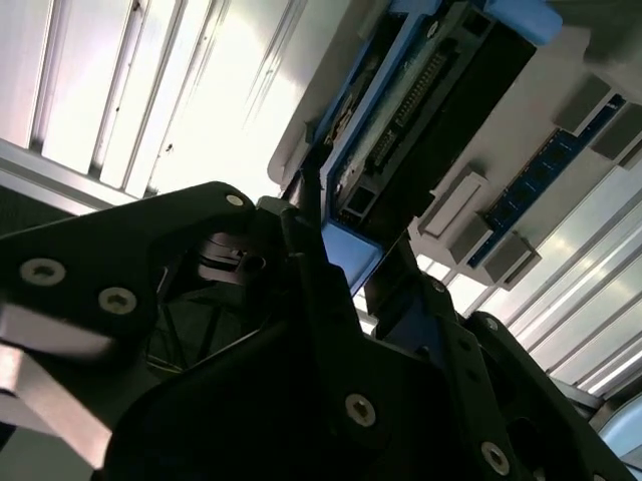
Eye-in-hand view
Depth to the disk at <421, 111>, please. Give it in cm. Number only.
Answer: 10.6
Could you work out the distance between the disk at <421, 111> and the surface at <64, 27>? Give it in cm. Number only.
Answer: 23.2
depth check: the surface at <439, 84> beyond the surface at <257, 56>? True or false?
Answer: False
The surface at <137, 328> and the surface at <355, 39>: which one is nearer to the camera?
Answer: surface at <137, 328>
